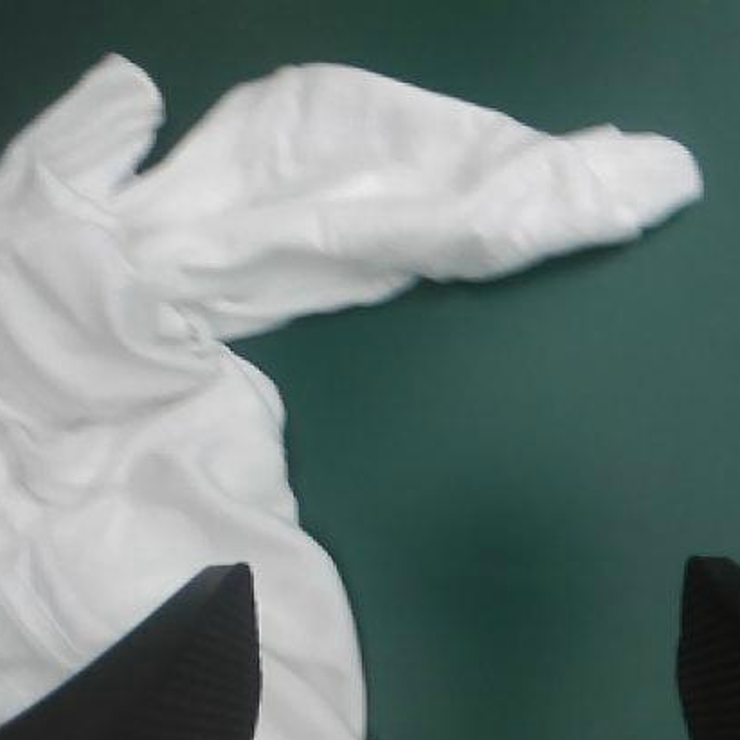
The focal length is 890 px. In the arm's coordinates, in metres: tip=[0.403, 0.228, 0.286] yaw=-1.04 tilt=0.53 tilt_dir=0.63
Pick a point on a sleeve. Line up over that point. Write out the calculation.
Sleeve: at (328, 188)
Going straight down, the gripper lands at: (480, 570)
Error right in the image ≈ -0.060 m
Error up in the image ≈ 0.142 m
Image right, in the arm's axes = (cos(yaw), sin(yaw)) = (cos(-1.04), sin(-1.04)) = (0.506, -0.862)
Image up, in the arm's axes = (-sin(yaw), cos(yaw)) = (0.862, 0.506)
Move = error right × image right + error up × image up = -0.060 × (0.506, -0.862) + 0.142 × (0.862, 0.506) = (0.092, 0.124) m
Target = tip + move = (0.403, 0.228) + (0.092, 0.124) = (0.495, 0.352) m
Length of the move = √(0.092² + 0.124²) = 0.154 m
Lined up before the move (within 0.02 m)? 0.154 ≥ 0.02, so no
